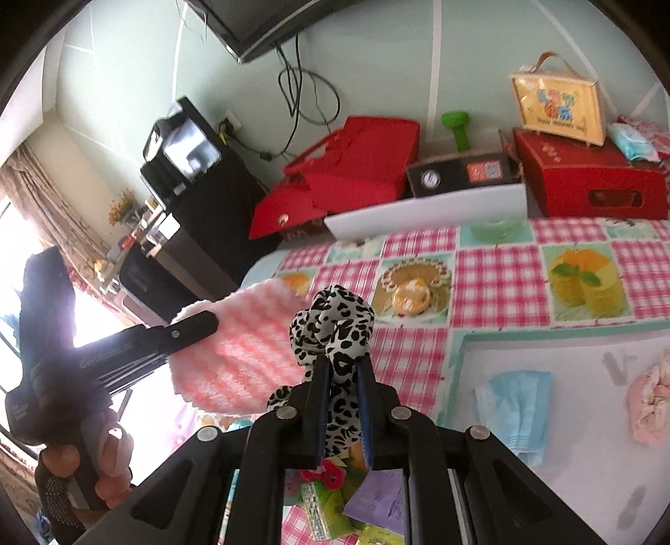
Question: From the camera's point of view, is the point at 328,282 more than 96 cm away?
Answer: No.

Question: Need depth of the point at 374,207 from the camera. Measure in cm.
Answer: 47.1

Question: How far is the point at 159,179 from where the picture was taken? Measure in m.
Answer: 0.578

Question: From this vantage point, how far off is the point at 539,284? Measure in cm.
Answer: 24.1

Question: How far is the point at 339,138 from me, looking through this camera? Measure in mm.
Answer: 538

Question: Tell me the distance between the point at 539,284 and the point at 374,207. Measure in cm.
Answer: 32.7

